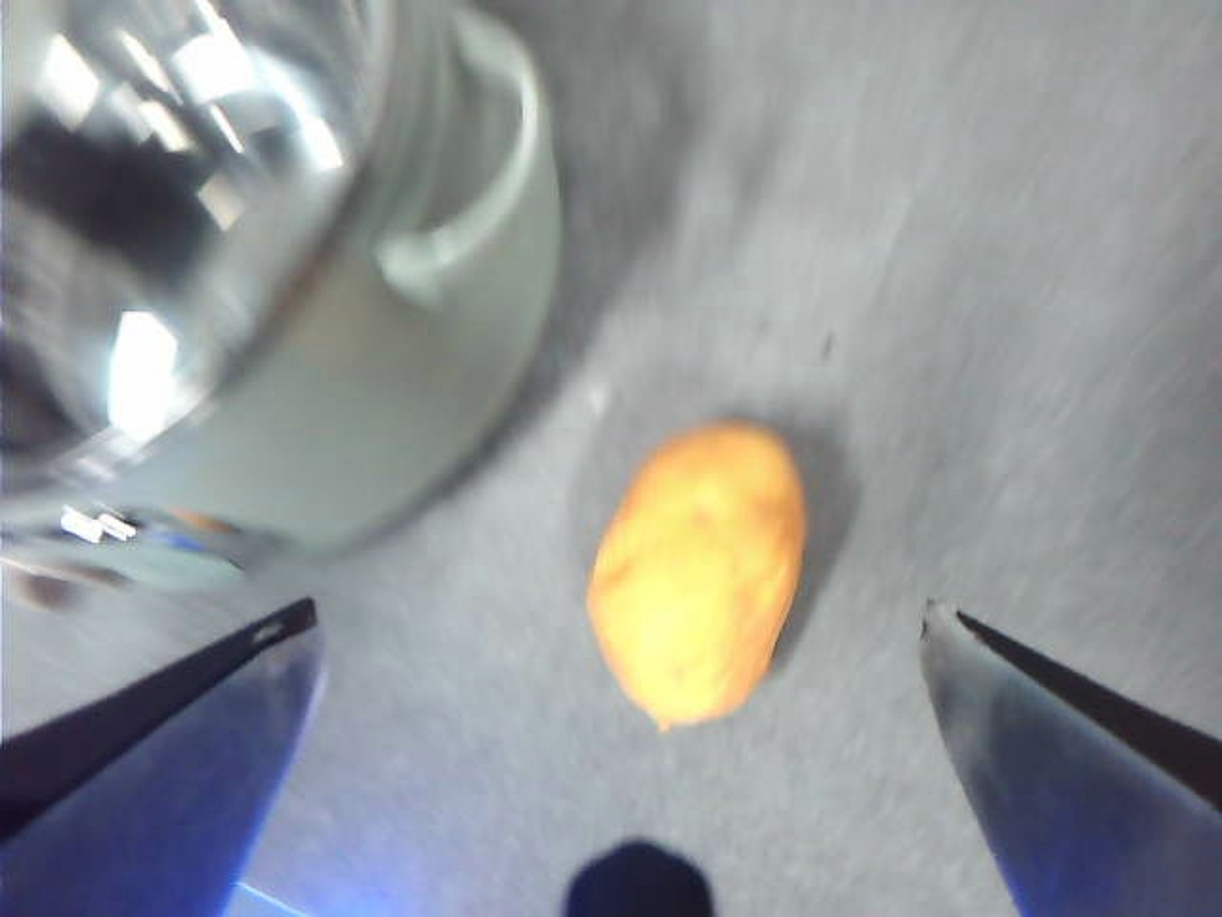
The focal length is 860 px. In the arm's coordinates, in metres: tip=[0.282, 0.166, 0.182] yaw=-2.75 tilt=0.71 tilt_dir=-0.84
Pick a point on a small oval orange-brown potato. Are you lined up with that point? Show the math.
Small oval orange-brown potato: at (697, 564)
Spot straight below the gripper: (735, 666)
Error right in the image ≈ -0.008 m
Error up in the image ≈ 0.027 m
Image right, in the arm's axes = (cos(yaw), sin(yaw)) = (cos(-2.75), sin(-2.75)) = (-0.924, -0.382)
Image up, in the arm's axes = (-sin(yaw), cos(yaw)) = (0.382, -0.924)
Move = error right · image right + error up · image up = -0.008 · (-0.924, -0.382) + 0.027 · (0.382, -0.924) = (0.018, -0.022) m
New position = tip + move = (0.282, 0.166) + (0.018, -0.022) = (0.300, 0.144) m
Length of the move = √(0.018² + (-0.022)²) = 0.028 m
Lined up (within 0.02 m)? 0.028 ≥ 0.02, so no
